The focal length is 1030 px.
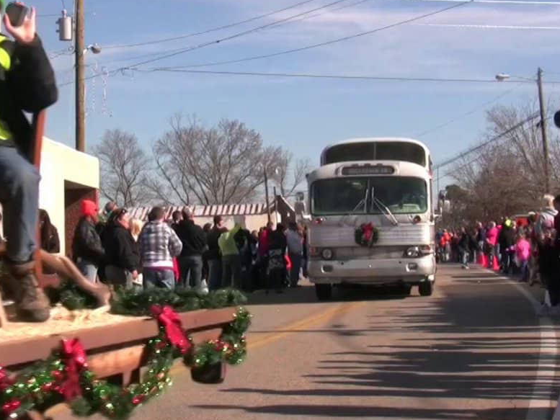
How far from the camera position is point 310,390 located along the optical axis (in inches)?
366

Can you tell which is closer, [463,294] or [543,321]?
[543,321]

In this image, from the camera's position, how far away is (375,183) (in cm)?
2064

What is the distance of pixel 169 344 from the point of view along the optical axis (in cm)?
417

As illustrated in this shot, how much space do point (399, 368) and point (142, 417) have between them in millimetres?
3444

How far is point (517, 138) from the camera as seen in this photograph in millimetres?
65877

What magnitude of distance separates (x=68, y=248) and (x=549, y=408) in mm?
19574

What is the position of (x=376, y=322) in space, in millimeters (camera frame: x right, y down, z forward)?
(1497, 1743, 16004)

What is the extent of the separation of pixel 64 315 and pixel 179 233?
14323 mm

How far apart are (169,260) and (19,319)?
10825mm

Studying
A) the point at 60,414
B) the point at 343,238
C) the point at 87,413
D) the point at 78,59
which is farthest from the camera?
the point at 78,59

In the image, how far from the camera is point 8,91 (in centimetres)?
422

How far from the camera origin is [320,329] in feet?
49.0

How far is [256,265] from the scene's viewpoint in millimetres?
25255

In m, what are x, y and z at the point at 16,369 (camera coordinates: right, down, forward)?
(-0.81, 0.49, 3.16)

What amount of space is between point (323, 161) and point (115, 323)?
1952cm

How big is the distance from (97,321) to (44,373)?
931 millimetres

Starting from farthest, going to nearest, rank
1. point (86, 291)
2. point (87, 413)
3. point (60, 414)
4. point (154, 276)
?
point (154, 276) → point (60, 414) → point (86, 291) → point (87, 413)

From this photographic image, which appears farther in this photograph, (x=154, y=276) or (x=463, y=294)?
(x=463, y=294)

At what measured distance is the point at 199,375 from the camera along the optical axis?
4880mm

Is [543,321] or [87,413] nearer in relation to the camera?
[87,413]

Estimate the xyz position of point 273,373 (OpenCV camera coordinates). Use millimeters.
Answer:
(-66, 1642, 10350)

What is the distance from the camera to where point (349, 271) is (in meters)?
20.3
